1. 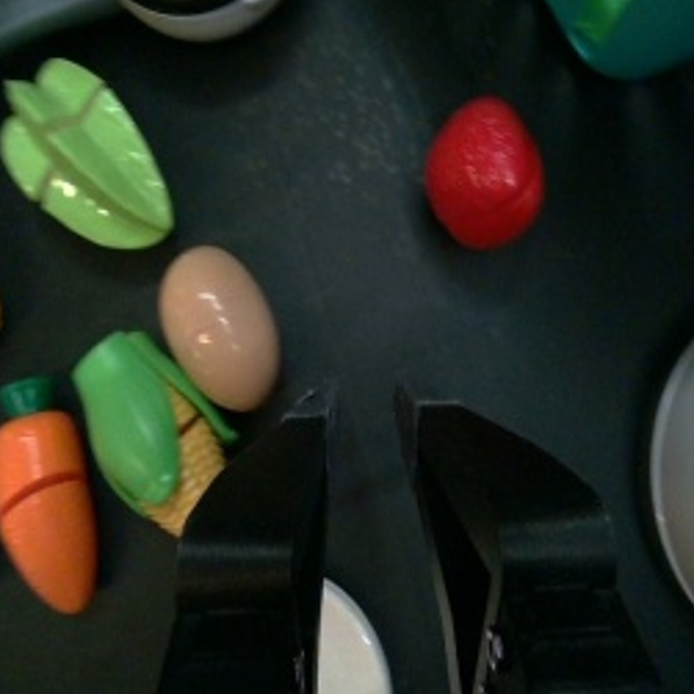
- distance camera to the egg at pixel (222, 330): 18 cm.
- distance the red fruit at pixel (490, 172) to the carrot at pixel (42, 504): 21 cm.
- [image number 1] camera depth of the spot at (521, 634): 7 cm.
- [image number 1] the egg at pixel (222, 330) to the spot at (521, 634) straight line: 14 cm.
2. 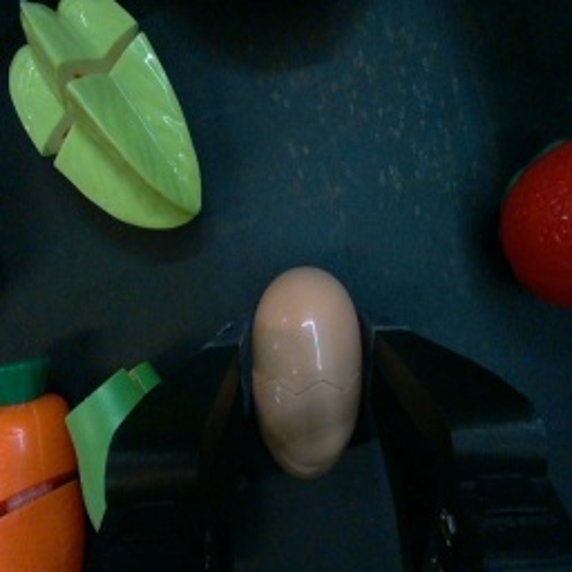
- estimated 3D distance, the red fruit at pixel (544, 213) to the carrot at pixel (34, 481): 19 cm.
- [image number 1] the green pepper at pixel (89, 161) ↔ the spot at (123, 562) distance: 14 cm.
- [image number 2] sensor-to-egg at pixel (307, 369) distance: 11 cm.
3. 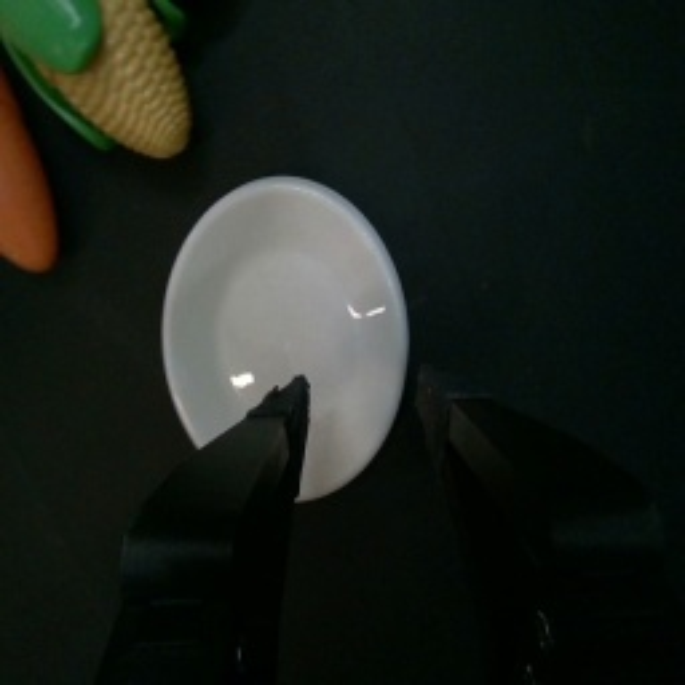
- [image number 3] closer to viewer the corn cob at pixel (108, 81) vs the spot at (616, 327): The corn cob at pixel (108, 81).
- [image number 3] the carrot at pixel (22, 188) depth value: 15 cm.
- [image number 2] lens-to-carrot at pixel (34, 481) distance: 12 cm.
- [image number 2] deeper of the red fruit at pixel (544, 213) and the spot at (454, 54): The spot at (454, 54).
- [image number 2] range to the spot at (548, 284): 12 cm.
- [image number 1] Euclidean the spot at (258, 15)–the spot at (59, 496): 18 cm.
